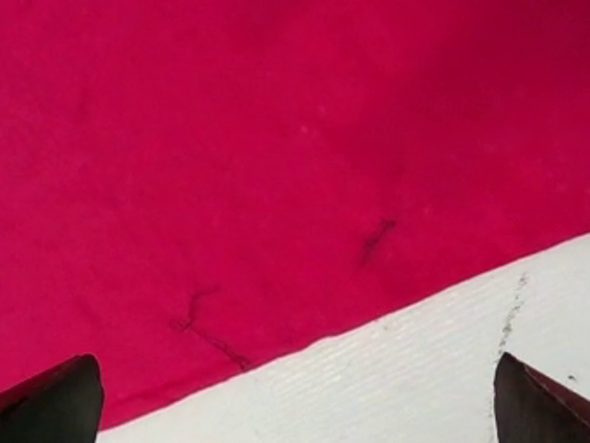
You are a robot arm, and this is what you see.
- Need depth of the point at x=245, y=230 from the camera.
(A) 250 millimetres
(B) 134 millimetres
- (A) 250 millimetres
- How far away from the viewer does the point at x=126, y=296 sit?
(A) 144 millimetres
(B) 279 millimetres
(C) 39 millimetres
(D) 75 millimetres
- (B) 279 millimetres
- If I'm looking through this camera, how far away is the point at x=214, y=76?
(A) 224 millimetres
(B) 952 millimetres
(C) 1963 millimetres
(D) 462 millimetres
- (A) 224 millimetres
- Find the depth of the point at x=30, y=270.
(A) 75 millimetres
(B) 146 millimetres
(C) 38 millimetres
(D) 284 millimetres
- (D) 284 millimetres
